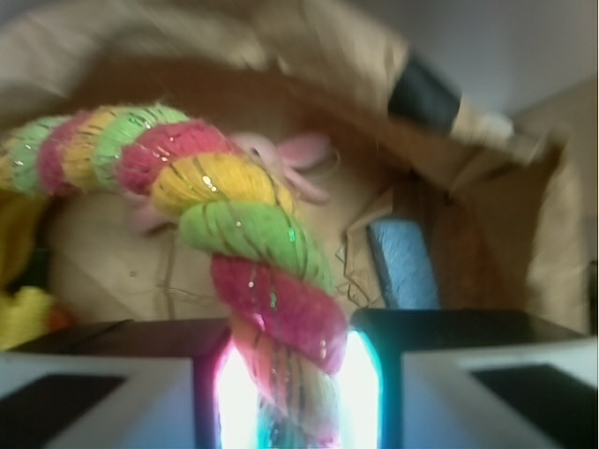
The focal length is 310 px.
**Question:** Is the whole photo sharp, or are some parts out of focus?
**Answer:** Some parts are out of focus, with the brown paper and the background looking blurry.

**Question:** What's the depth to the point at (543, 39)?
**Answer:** 0.238 m.

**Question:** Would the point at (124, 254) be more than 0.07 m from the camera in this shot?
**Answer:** Yes.

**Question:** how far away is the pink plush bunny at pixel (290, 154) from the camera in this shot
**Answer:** 0.167 m.

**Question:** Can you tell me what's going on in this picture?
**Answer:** A gripper's jaws are around a colourful twisted rope-like object above a brown paper bag or lining that holds a few other items, including something pink and something blue.

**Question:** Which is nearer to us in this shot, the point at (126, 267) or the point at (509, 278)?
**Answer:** The point at (509, 278).

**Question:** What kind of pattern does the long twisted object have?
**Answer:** It has spiralling bands of pink, yellow and green with shiny metallic strands.

